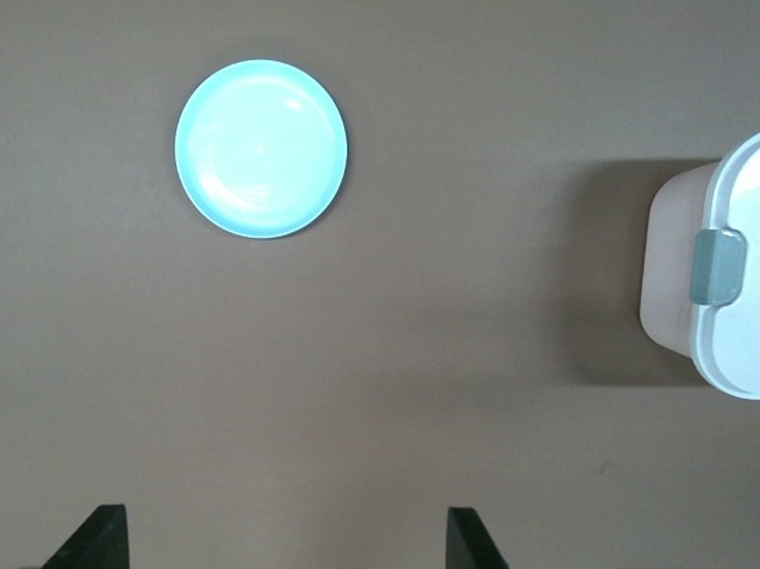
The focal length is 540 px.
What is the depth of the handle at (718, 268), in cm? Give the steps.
Real size ≈ 6.6 cm
Endpoints: (715, 306), (722, 228)
Size in pixels = √((722 - 715)² + (306 - 228)²) = 78 px
Depth = focal length · real size / size in pixels = 540 · 6.6 / 78 = 45.7 cm
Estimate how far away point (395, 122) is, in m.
0.592
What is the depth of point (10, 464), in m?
0.665
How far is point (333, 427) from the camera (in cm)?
65.2
